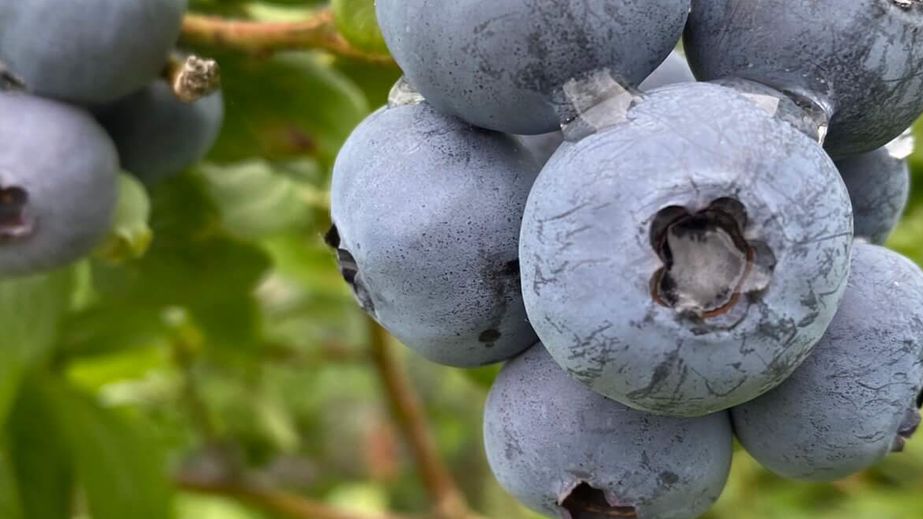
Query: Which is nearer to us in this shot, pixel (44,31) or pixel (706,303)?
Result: pixel (706,303)
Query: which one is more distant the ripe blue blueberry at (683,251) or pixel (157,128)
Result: pixel (157,128)
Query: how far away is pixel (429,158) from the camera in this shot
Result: 8.4 cm
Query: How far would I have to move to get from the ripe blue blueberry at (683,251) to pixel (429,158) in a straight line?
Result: 1.6 cm
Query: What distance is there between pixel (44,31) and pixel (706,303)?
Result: 5.5 cm
